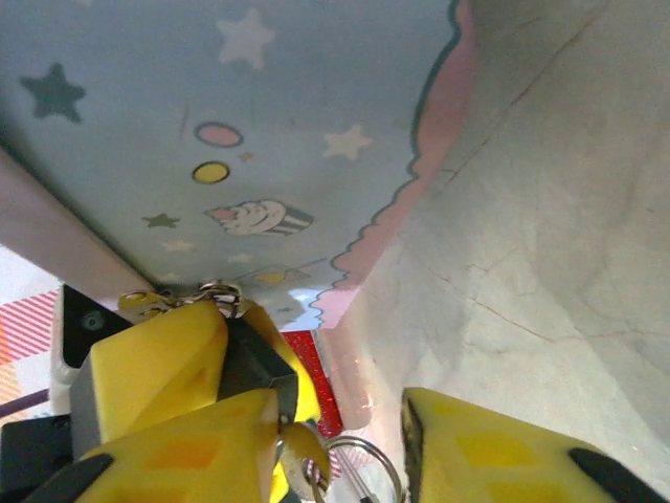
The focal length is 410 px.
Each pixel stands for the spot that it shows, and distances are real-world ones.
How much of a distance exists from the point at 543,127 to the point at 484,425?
6.0 centimetres

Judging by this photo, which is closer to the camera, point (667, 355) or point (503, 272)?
point (667, 355)

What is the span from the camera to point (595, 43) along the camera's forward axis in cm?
6.8

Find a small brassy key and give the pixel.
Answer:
(304,462)

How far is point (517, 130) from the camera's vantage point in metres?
0.090

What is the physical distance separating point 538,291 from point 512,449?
43mm

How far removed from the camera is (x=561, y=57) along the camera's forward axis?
0.075 m

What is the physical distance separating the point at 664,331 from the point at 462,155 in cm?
6.2

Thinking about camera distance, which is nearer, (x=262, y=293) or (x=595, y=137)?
(x=595, y=137)

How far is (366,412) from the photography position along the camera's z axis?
1.099ft

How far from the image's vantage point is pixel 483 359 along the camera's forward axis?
13.3cm

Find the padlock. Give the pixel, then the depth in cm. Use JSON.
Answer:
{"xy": [250, 361], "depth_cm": 9.8}

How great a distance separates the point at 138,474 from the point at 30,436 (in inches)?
4.17

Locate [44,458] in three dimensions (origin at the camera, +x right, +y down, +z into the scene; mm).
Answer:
(-91, 66, 130)

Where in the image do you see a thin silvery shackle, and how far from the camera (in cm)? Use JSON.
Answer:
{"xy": [216, 294], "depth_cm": 11.9}

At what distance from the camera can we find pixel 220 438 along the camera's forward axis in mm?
69

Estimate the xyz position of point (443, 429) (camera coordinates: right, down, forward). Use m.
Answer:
(0.019, 0.030, 0.070)

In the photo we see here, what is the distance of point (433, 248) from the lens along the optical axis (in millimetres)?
145

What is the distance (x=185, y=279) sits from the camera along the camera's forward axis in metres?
0.112

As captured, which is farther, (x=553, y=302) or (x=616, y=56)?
(x=553, y=302)
